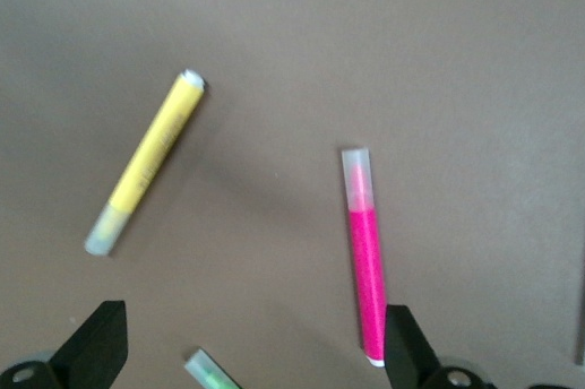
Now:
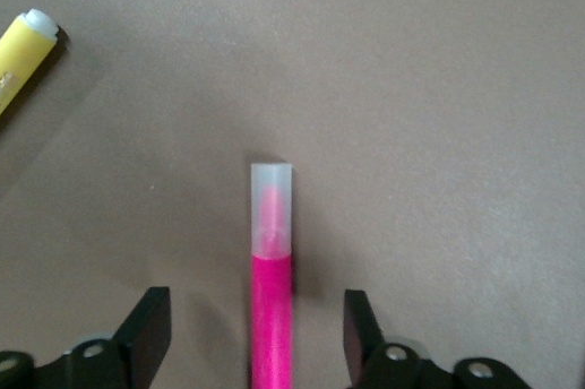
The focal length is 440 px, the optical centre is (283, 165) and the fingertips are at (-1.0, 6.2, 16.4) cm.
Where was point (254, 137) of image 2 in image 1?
[340, 133]
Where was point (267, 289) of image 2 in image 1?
[361, 231]
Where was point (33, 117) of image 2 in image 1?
[192, 141]
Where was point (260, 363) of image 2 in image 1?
[363, 279]
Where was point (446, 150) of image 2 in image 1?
[471, 126]
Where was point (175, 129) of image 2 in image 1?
[286, 136]
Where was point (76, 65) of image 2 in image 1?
[216, 103]
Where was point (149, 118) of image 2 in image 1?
[268, 131]
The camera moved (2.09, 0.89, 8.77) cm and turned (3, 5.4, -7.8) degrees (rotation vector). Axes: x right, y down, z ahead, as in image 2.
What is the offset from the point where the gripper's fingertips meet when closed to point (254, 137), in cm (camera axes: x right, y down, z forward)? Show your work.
Match in image 1: (340, 133)
Lens distortion: small
With the camera's turn undone = (340, 133) rotated by (-3, -5.4, 7.8) degrees = (300, 161)
Shift in x = 300 - 254 = 46 px
Pixels from centre = 300 - 283 = 17 px
Depth = (focal length * move right - pixels from centre * move ahead) / shift = (440 * 2.09 - 17 * 8.77) / 46 = (919.6 - 149.09) / 46 = 770.51 / 46 = 16.8 cm
Right of the camera = (x - centre x) * depth / focal length = (254 - 283) * 16.8 / 440 = -1.1 cm
Down from the camera = (y - centre y) * depth / focal length = (137 - 165) * 16.8 / 440 = -1.1 cm
Offset = (right, down, depth) - fingertips = (-1.1, -1.1, 16.8) - (-1.0, 6.2, 16.4) = (-0.1, -7.3, 0.4) cm
Between the fingers? no
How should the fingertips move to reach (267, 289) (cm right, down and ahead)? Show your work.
Match in image 1: (361, 231)
Lens distortion: small
With the camera's turn undone = (361, 231) rotated by (-3, -5.4, 7.8) degrees = (308, 261)
Shift in x = 308 - 267 = 41 px
Pixels from centre = 308 - 283 = 25 px
Depth = (focal length * move right - pixels from centre * move ahead) / shift = (440 * 2.09 - 25 * 8.77) / 41 = (919.6 - 219.25) / 41 = 700.35 / 41 = 17.1 cm
Right of the camera = (x - centre x) * depth / focal length = (267 - 283) * 17.1 / 440 = -0.6 cm
Down from the camera = (y - centre y) * depth / focal length = (289 - 165) * 17.1 / 440 = 4.8 cm
Offset = (right, down, depth) - fingertips = (-0.6, 4.8, 17.1) - (-1.0, 6.2, 16.4) = (0.4, -1.4, 0.7) cm
Between the fingers? maybe
